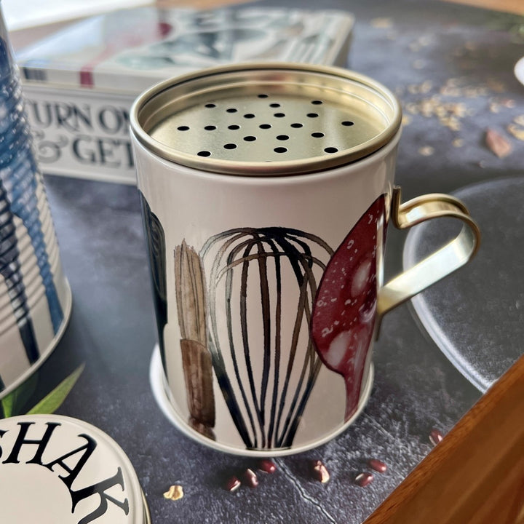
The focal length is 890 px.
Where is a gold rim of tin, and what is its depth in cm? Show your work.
Location: (254, 84)
Edge pixels: (129, 115), (400, 110)
Size in pixels = √((400 - 129)² + (115 - 110)²) = 271 px
Physical size ≈ 7.7 cm
Distance = focal length · physical size / size in pixels = 890 · 7.7 / 271 = 25.3 cm
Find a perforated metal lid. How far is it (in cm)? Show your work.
Location: (266, 118)
Edge pixels: (130, 120), (399, 116)
Size in pixels = √((399 - 130)² + (120 - 116)²) = 269 px
Physical size ≈ 7.6 cm
Distance = focal length · physical size / size in pixels = 890 · 7.6 / 269 = 25.1 cm
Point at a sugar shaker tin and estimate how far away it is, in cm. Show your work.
Location: (273, 246)
Edge pixels: (267, 455), (282, 62)
Size in pixels = √((282 - 267)² + (455 - 62)²) = 393 px
Physical size ≈ 10.9 cm
Distance = focal length · physical size / size in pixels = 890 · 10.9 / 393 = 24.7 cm
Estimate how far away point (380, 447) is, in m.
0.28
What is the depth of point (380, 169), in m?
0.23
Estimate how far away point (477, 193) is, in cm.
39.7
